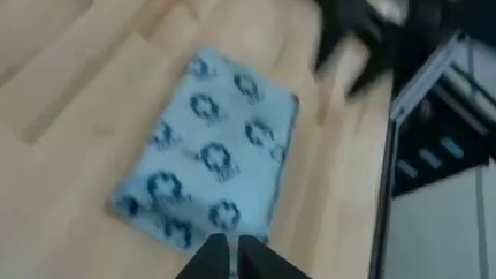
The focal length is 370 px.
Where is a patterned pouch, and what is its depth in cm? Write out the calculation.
Pixel: (198, 191)
Edge pixels: (157, 127), (276, 196)
Apparent size = √((276 − 157)² + (196 − 127)²) = 138 px
Physical size ≈ 11.7 cm
Distance = focal length × physical size / apparent size = 370 × 11.7 / 138 = 31.4 cm
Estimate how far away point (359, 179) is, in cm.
46.0
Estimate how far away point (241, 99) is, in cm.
35.0
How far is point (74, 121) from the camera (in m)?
0.304
